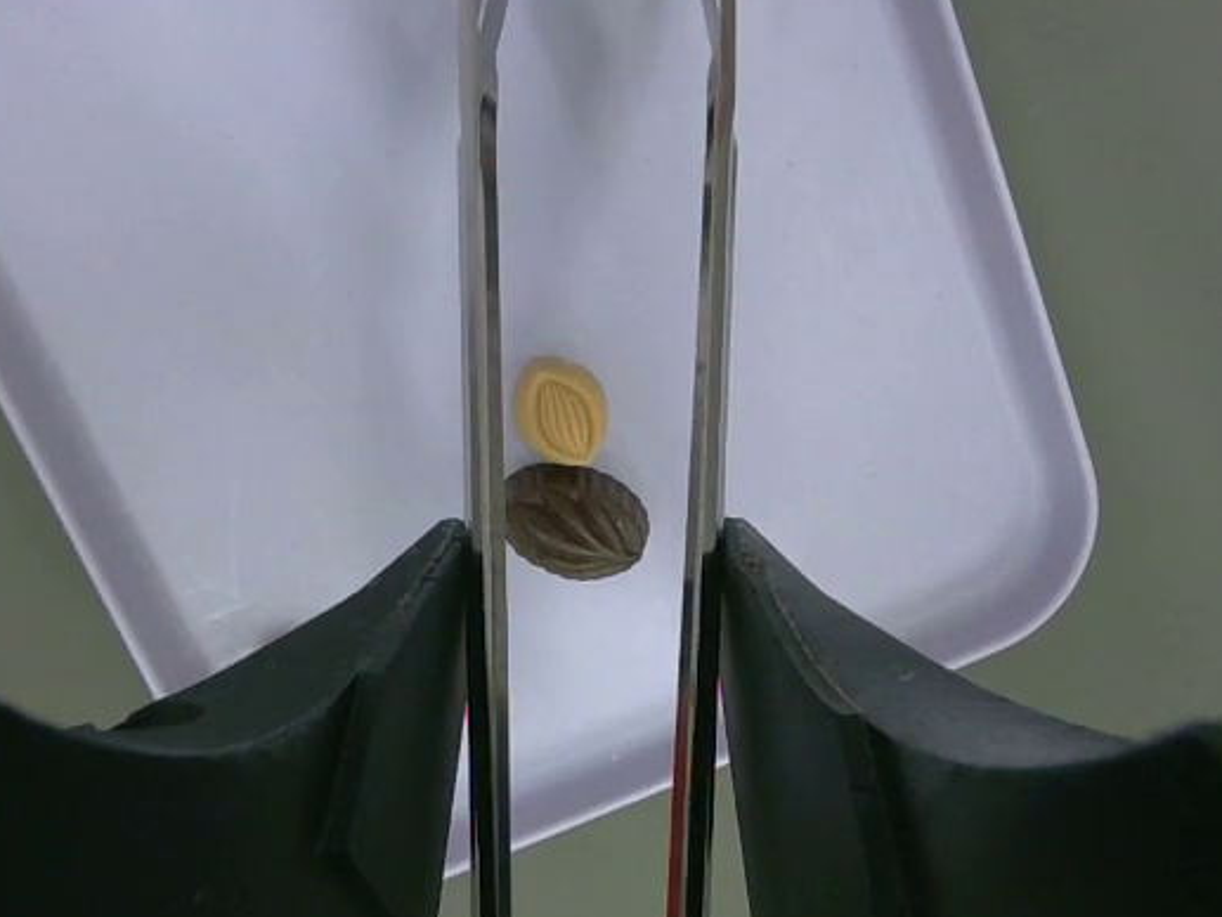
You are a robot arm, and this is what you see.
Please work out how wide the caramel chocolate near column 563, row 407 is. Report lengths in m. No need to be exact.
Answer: Approximately 0.02 m.
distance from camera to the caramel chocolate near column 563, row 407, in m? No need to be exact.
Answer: Approximately 0.20 m.
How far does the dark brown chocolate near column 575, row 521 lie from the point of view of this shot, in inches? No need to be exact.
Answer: Approximately 8 in.
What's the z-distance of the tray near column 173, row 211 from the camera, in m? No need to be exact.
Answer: Approximately 0.20 m.
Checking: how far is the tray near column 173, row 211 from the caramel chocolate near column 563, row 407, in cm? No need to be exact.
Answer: Approximately 10 cm.
